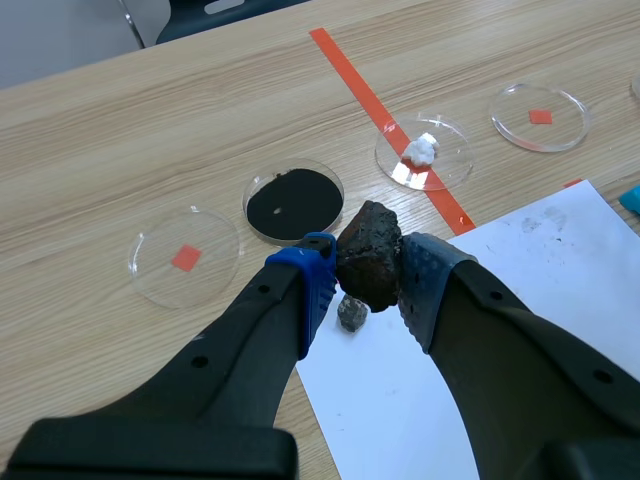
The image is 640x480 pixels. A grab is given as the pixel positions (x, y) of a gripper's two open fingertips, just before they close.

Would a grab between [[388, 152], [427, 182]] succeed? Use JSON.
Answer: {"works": false, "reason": "slips"}

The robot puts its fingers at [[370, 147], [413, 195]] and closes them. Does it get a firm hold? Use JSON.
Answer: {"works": false, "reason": "misses"}

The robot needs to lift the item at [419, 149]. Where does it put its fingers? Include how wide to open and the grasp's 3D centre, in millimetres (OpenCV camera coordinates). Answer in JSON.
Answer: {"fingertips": [[403, 140], [444, 167]], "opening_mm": 47, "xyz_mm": [93, -87, 365]}

